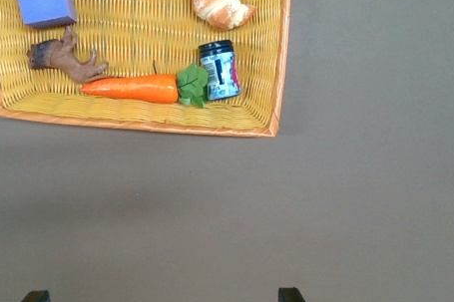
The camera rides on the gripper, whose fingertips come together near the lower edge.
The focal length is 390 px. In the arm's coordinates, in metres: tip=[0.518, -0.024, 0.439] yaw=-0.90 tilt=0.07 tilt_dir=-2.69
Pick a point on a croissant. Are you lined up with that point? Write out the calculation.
Croissant: pixel (217, 3)
Where the gripper would land: (185, 141)
Error right in the image ≈ 0.046 m
Error up in the image ≈ 0.193 m
Image right, in the arm's axes = (cos(yaw), sin(yaw)) = (cos(-0.90), sin(-0.90)) = (0.622, -0.783)
Image up, in the arm's axes = (-sin(yaw), cos(yaw)) = (0.783, 0.622)
Move = error right * image right + error up * image up = 0.046 * (0.622, -0.783) + 0.193 * (0.783, 0.622) = (0.180, 0.084) m
Target = tip + move = (0.518, -0.024) + (0.180, 0.084) = (0.698, 0.060) m
Length of the move = sqrt(0.180^2 + 0.084^2) = 0.199 m
Lined up (within 0.02 m)? 0.199 >= 0.02, so no
